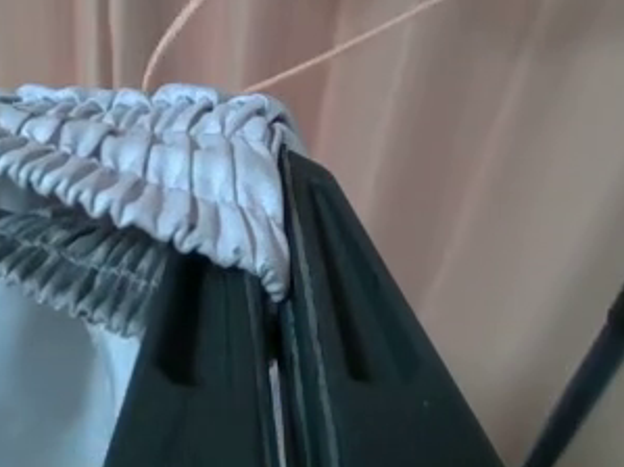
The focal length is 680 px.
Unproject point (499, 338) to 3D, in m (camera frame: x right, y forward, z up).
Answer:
(0.233, 0.905, -0.132)

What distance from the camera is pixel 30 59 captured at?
84.7 cm

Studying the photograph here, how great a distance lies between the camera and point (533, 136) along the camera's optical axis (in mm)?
721

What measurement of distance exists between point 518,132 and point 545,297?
0.733ft

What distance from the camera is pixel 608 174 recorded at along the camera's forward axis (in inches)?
28.31

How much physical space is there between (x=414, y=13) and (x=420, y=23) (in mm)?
23

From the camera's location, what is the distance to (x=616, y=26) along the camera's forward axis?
0.629 m

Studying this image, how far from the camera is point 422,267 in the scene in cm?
86.7

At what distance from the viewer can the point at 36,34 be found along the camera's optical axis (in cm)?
82.3

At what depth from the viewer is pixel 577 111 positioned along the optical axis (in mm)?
691

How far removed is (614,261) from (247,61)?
1.491ft

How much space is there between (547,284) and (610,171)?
6.59 inches

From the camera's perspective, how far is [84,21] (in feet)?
2.672

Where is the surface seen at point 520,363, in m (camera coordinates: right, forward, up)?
(0.262, 0.922, -0.166)

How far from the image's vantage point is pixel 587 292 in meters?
0.820

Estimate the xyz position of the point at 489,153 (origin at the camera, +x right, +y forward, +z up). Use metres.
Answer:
(0.184, 0.745, 0.086)

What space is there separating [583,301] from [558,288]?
3.1 cm

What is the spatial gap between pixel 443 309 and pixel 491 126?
275 mm
